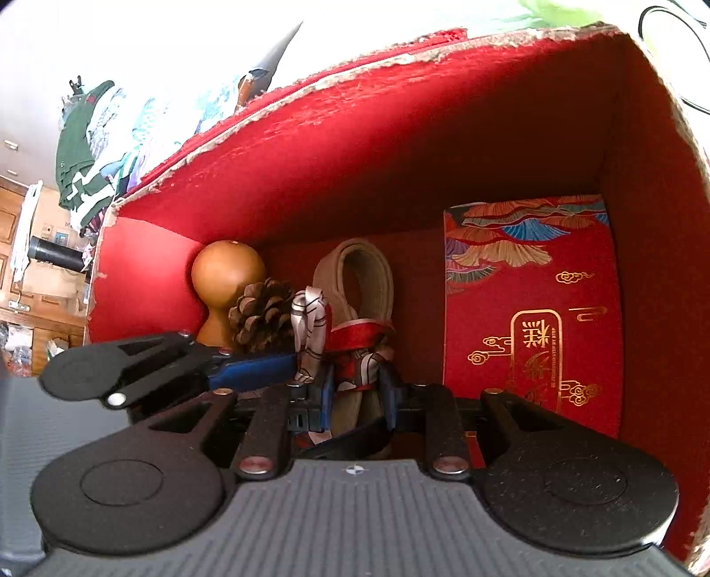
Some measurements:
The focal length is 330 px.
The estimated depth of the red patterned carton near (532, 311) from the camera is 13.0 centimetres.
Relative to the camera, the brown gourd near (227, 274) sits at a depth of 23.3 centimetres.
distance from the spot at (338, 191) to the folded beige belt near (355, 274) is roughly 4.7 centimetres
Relative to the camera, the red container near (399, 156) sits at a depth of 13.9 centimetres.
Measured from the camera, the folded beige belt near (355, 274) is 18.5 centimetres away.
In the real scene, the pine cone near (262, 313) and the red patterned carton near (532, 311) are separated by 16.1 centimetres, point to point.
The real-world distance between the spot at (440, 428) and the brown gourd near (227, 274) is approximately 20.4 centimetres.
Comparing the spot at (440, 428) and the pine cone near (262, 313), the smaller distance from the camera belongs to the spot at (440, 428).
